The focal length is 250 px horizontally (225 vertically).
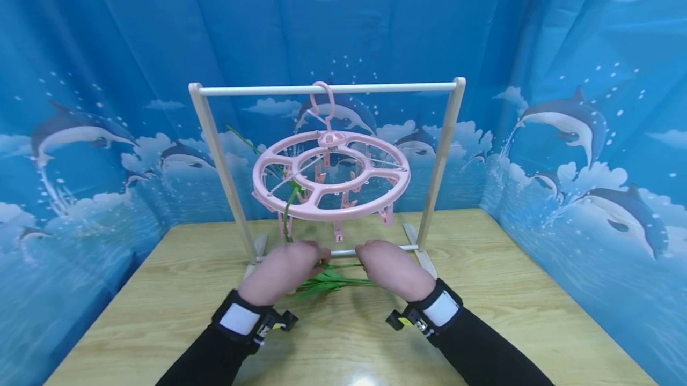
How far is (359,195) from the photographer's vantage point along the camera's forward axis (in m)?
0.771

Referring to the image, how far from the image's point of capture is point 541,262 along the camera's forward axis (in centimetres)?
62.3

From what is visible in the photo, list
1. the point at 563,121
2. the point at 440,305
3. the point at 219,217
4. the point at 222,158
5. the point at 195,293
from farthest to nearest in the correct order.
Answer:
the point at 219,217
the point at 195,293
the point at 563,121
the point at 222,158
the point at 440,305

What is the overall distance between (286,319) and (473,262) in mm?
484

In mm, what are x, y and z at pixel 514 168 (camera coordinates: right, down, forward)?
(433, -69, 650)

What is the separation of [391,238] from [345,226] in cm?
14.2

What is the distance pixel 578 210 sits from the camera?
493 mm

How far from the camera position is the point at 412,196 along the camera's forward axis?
0.797 m

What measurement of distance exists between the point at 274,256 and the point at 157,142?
0.449 meters

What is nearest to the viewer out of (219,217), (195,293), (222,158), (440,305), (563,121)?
(440,305)

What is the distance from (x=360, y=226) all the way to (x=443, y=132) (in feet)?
1.324

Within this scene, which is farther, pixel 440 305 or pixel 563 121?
pixel 563 121

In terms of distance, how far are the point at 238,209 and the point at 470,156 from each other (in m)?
0.611

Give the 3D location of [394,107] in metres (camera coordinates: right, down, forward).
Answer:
(0.115, -0.218, 0.584)

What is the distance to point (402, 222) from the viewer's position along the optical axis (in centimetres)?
79.4

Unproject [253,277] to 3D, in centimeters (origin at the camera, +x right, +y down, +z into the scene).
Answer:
(-13.7, 14.1, 38.3)

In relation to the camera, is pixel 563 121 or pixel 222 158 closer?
pixel 222 158

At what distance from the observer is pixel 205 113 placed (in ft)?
1.385

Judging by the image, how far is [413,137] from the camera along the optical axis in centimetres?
64.1

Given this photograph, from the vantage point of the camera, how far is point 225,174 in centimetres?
48.2

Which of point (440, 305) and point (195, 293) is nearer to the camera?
point (440, 305)

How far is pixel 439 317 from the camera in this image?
356 millimetres

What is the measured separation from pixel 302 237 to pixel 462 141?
51.9 centimetres
